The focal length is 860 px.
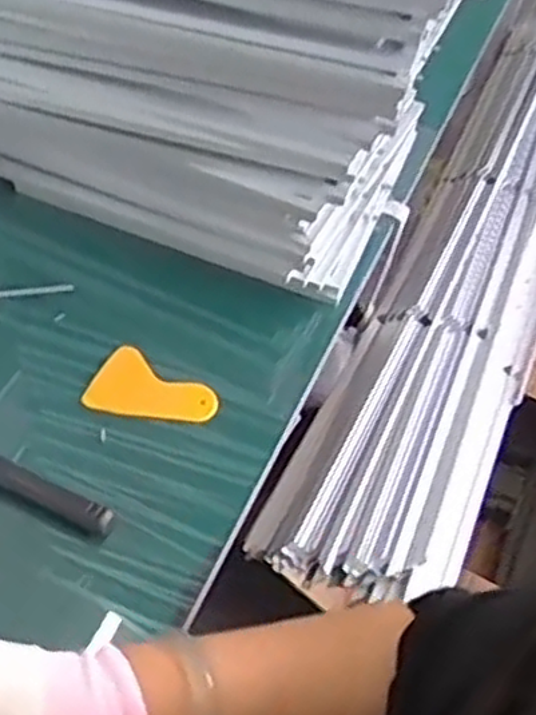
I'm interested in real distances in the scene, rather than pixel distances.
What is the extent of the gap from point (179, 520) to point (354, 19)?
681 millimetres

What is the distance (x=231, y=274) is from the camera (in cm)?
81.0

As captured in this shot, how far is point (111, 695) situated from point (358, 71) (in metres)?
0.443

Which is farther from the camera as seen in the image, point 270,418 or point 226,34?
point 270,418

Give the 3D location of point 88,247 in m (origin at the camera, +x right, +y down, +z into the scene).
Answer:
(-0.179, -0.109, 0.844)

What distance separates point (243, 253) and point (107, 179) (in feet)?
0.455

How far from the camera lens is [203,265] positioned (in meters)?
0.816

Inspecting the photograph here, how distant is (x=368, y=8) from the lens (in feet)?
1.999

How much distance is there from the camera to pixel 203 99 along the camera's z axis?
680 millimetres

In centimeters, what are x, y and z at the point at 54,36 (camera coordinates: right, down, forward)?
(-17.0, -25.3, 67.3)

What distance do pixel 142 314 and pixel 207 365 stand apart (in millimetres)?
88

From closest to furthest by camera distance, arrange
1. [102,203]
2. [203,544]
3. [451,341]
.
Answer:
[102,203] → [451,341] → [203,544]

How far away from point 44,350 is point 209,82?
0.419 metres

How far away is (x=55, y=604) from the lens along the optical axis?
1218mm

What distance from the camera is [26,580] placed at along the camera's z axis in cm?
119.8

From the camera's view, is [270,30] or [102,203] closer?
[270,30]

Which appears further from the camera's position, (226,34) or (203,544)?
(203,544)

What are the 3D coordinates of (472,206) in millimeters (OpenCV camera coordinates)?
(262, -196, 1186)

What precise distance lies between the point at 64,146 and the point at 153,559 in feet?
2.012

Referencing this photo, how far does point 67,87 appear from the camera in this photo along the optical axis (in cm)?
70.0

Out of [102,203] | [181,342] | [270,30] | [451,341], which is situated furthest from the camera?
[451,341]

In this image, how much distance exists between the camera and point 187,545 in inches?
44.34

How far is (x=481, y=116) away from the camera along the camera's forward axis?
1396mm
